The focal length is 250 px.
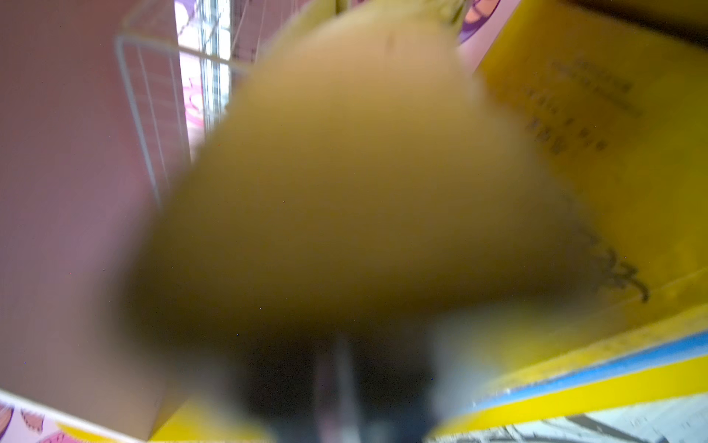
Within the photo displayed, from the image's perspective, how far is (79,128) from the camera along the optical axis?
0.381 ft

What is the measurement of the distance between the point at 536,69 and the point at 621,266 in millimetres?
93

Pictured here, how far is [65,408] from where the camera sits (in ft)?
0.483

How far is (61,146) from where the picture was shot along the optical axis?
0.359 ft

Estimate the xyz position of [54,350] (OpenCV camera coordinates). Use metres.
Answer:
(-0.154, 0.066, 0.131)

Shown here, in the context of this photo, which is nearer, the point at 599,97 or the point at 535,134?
the point at 599,97

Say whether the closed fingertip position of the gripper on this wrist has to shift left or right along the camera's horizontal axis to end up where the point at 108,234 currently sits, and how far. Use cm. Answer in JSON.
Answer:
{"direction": "left", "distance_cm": 14.4}

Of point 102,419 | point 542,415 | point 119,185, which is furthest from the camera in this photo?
point 542,415

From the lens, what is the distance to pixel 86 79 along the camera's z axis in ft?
0.374

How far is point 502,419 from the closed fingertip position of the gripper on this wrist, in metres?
0.315

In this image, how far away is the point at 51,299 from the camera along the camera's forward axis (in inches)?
4.79

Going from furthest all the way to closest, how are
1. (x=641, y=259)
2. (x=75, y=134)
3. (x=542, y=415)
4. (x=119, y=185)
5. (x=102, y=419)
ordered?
(x=542, y=415), (x=102, y=419), (x=119, y=185), (x=75, y=134), (x=641, y=259)

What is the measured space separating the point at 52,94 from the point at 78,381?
0.159 m

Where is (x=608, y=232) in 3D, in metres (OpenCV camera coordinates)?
(0.096, 0.006, 0.091)

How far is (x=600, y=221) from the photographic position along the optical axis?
0.309ft

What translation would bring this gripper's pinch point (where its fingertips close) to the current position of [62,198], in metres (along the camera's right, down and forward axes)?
(-0.132, -0.058, 0.022)

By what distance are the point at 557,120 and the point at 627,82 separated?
2.3cm

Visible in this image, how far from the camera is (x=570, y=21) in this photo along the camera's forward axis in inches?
4.50

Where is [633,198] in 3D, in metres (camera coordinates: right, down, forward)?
(0.099, -0.005, 0.086)

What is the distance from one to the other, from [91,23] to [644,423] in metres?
0.424

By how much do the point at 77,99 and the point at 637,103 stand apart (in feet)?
0.743

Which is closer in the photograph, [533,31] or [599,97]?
[599,97]

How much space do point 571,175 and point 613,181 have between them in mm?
14

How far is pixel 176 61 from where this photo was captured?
12.5 cm

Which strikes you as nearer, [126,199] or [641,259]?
[641,259]

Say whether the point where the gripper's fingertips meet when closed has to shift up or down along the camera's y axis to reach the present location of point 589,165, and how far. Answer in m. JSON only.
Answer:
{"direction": "up", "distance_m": 0.069}

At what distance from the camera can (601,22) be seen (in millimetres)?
104
